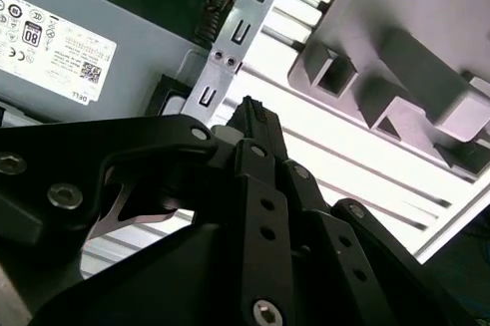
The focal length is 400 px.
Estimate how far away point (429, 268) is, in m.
1.63
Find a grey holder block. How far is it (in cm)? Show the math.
Position in the image: (458, 111)
Edges: (418, 103), (447, 66)
Size in the image = sqrt((447 - 418)^2 + (103 - 66)^2) = 47 px
Physical size ≈ 2.9 cm
Distance = focal length * physical size / size in the image = 400 * 2.9 / 47 = 24.7 cm
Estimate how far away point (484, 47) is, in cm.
34.7
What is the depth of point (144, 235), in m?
0.45
